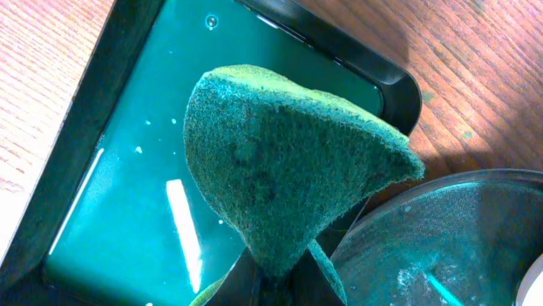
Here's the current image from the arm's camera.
From the camera's point of view, is point 75,181 more than 10 centimetres away? Yes or no?
yes
Point 98,22 — depth (centimetres)?
about 19.3 centimetres
Point 72,262 closer than point 255,178? Yes or no?
no
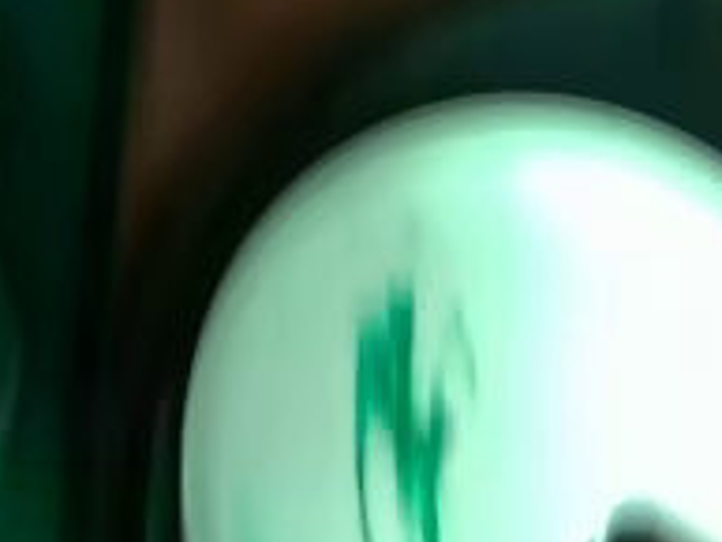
From the camera's point of view, is point 649,199 more than 54 centimetres away? Yes or no?
no
Point 563,181 — depth (centimetres)?
about 35.4 centimetres
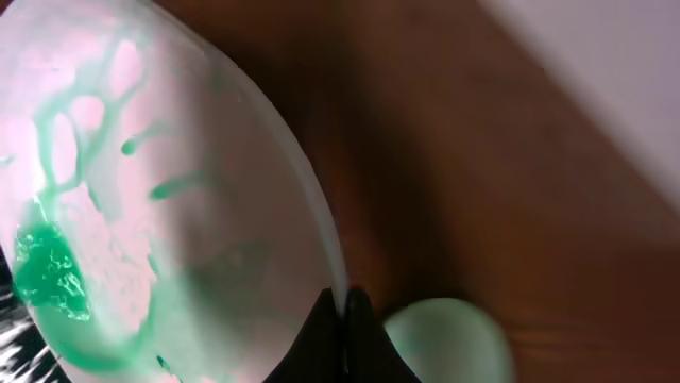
From the camera's point of view, is point 239,22 more than 10 centimetres away? Yes or no?
yes
Point 37,166 — depth (centimetres)?
about 13.4 centimetres
